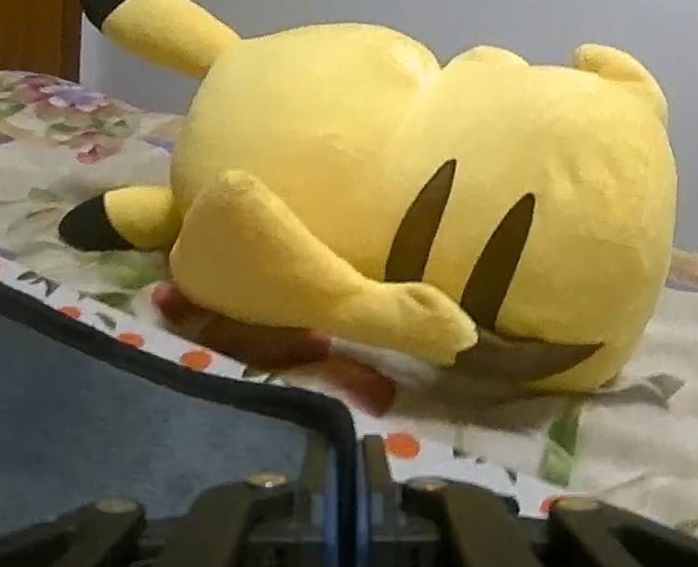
(1) Please tell me the depth of point (323,460) as seen from the camera.
Solution: Looks like 5.3 inches.
(2) Depth to point (403,108), please.
Solution: Estimated at 18.6 inches.
(3) How far is it from point (323,460) over to point (490,216)?
Solution: They're about 12.6 inches apart.
(4) Give the depth of point (647,418) relative to the camera.
Solution: 18.4 inches or so.
(5) What distance separates point (478,349) from the camera?
Solution: Roughly 17.2 inches.
